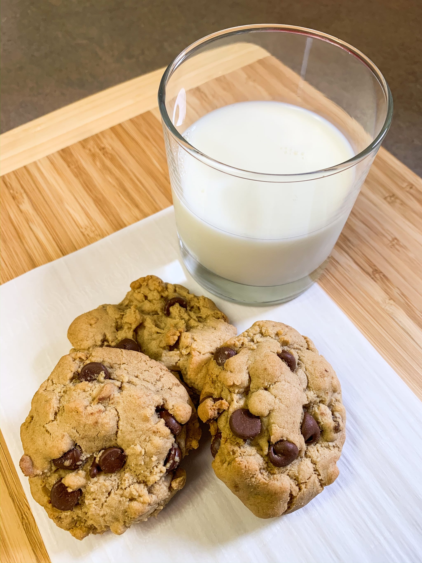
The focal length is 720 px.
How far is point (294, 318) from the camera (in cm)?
32.1
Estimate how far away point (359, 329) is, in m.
0.321
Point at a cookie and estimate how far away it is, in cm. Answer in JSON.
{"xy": [274, 419], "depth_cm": 25.7}
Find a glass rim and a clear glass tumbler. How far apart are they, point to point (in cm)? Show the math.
Glass rim: pixel (272, 175), depth ≈ 24.9 cm
Clear glass tumbler: pixel (268, 153), depth ≈ 28.6 cm
Offset across the image ≈ 1.4 cm
Depth offset = 28.6 - 24.9 = 3.7 cm
Distance = sqrt(offset across the image^2 + depth offset^2) = sqrt(1.4^2 + 3.7^2) = 4.0 cm
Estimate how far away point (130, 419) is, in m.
0.258
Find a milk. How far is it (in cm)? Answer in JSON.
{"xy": [261, 208], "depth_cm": 26.9}
